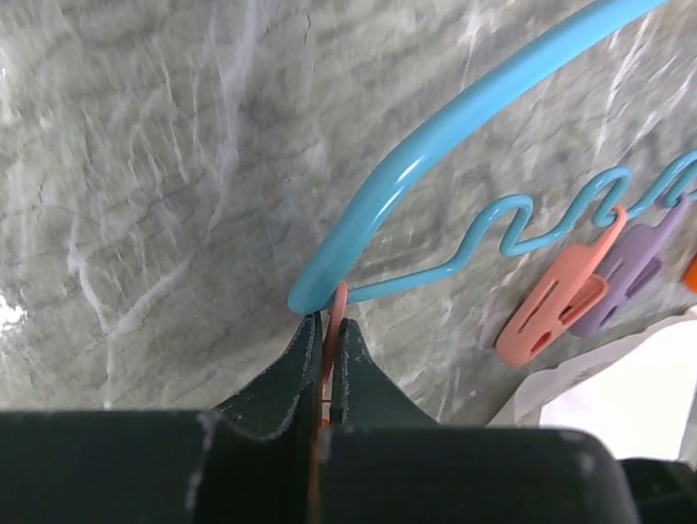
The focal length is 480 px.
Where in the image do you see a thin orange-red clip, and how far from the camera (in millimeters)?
(334, 305), 137 millimeters

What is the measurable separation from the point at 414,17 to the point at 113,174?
0.10m

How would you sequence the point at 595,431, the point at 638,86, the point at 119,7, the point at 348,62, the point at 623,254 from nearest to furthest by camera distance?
the point at 119,7
the point at 348,62
the point at 638,86
the point at 623,254
the point at 595,431

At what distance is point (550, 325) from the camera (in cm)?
20.5

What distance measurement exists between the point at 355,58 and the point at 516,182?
8.3cm

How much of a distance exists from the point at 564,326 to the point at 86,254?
7.28 inches

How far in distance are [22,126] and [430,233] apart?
0.12 meters

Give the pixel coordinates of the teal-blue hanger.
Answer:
[455, 133]

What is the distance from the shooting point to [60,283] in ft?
0.40

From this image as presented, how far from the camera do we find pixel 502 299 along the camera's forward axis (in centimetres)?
20.6

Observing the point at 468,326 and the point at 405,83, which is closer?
the point at 405,83

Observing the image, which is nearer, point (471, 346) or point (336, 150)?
point (336, 150)

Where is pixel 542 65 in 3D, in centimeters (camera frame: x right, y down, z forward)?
(5.0, -5.0, 12.2)

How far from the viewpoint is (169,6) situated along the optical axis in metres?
0.11

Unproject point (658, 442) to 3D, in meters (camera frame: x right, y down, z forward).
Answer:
(0.228, 0.132, 0.344)

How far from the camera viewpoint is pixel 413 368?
0.642ft

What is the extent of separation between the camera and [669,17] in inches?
7.53

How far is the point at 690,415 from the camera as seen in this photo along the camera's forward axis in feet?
1.18

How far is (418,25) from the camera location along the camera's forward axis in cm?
14.3
